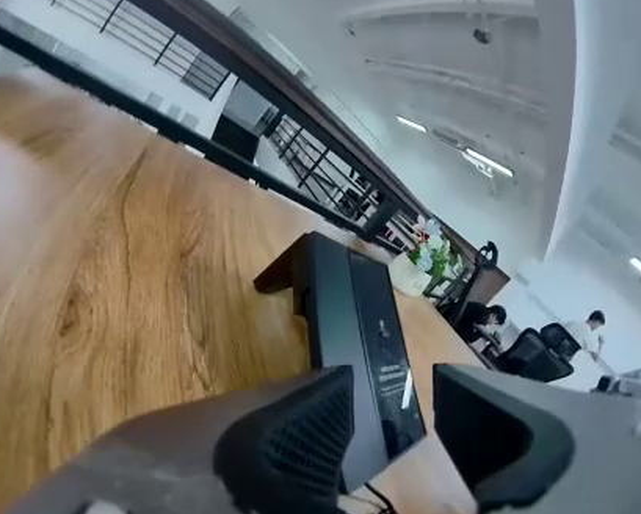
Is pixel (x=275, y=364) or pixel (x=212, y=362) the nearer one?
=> pixel (x=212, y=362)
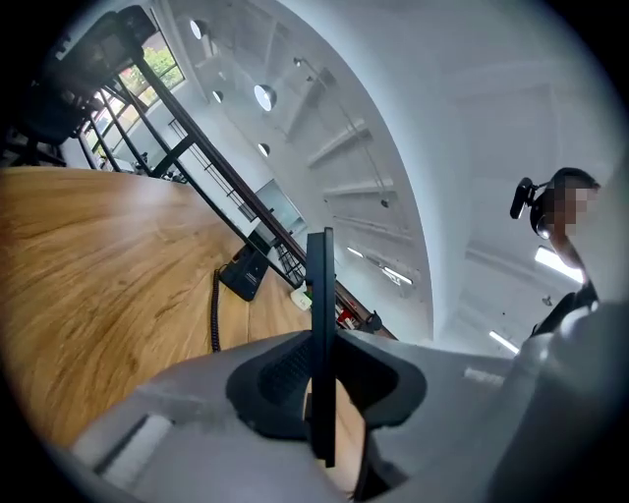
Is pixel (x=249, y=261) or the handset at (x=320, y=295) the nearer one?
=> the handset at (x=320, y=295)
